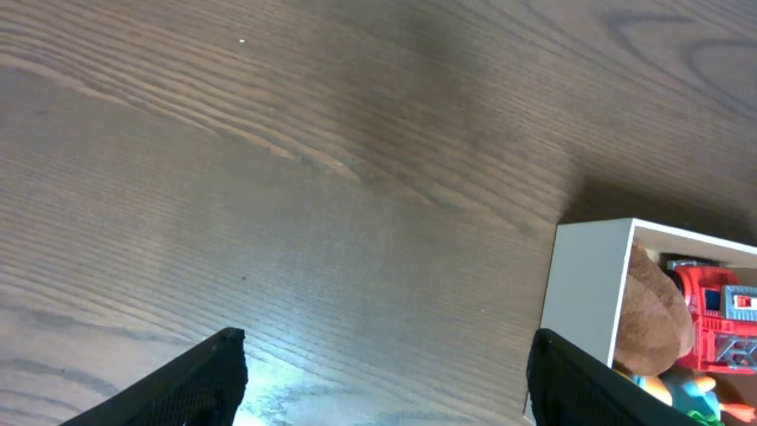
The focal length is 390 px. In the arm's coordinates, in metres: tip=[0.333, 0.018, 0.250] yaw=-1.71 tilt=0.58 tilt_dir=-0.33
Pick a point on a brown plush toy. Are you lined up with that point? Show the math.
Brown plush toy: at (655, 329)
Spot straight below the gripper: (343, 281)
Gap right in the picture ≈ 0.232 m
Gap up in the picture ≈ -0.029 m
Picture right, in the arm's axes = (cos(yaw), sin(yaw)) = (cos(-1.71), sin(-1.71)) = (-0.139, -0.990)
Picture up, in the arm's axes = (-sin(yaw), cos(yaw)) = (0.990, -0.139)
Move = gap right · picture right + gap up · picture up = 0.232 · (-0.139, -0.990) + (-0.029) · (0.990, -0.139) = (-0.061, -0.226) m
Goal = tip + move = (0.333, 0.018) + (-0.061, -0.226) = (0.272, -0.208) m
Length of the move = √((-0.061)² + (-0.226)²) = 0.234 m
Lined up (within 0.02 m)? 0.234 ≥ 0.02, so no
